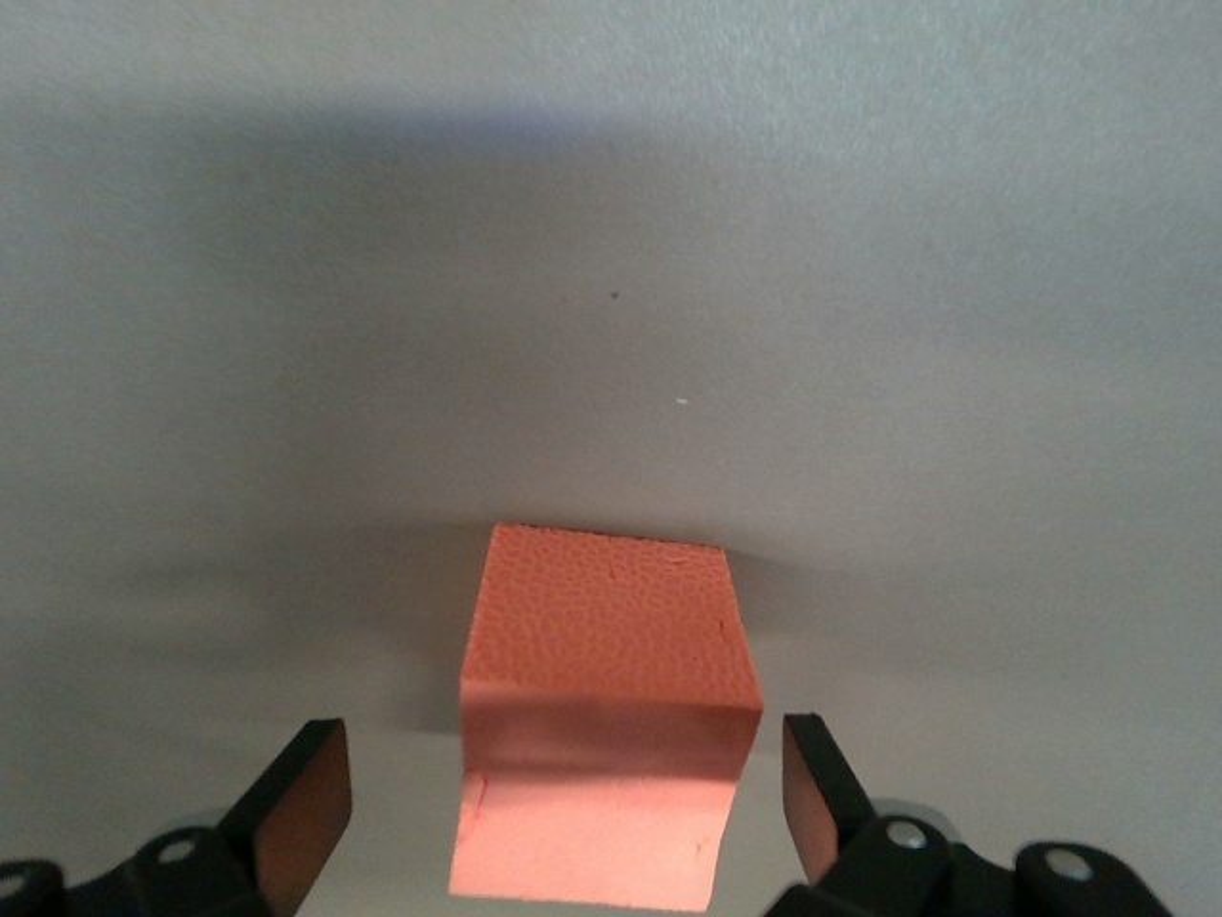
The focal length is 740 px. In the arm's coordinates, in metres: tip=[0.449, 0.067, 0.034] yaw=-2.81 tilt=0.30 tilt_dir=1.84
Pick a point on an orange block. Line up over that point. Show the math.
Orange block: pixel (613, 702)
Where the gripper would land: (567, 730)
Gap right in the picture ≈ 0.011 m
Gap up in the picture ≈ 0.025 m
Picture right, in the arm's axes = (cos(yaw), sin(yaw)) = (cos(-2.81), sin(-2.81)) = (-0.946, -0.326)
Picture up, in the arm's axes = (-sin(yaw), cos(yaw)) = (0.326, -0.946)
Move = gap right × picture right + gap up × picture up = 0.011 × (-0.946, -0.326) + 0.025 × (0.326, -0.946) = (-0.002, -0.027) m
New position = tip + move = (0.449, 0.067) + (-0.002, -0.027) = (0.447, 0.040) m
Distance to move = √((-0.002)² + (-0.027)²) = 0.027 m
Lined up already (within 0.02 m)? 0.027 ≥ 0.02, so no
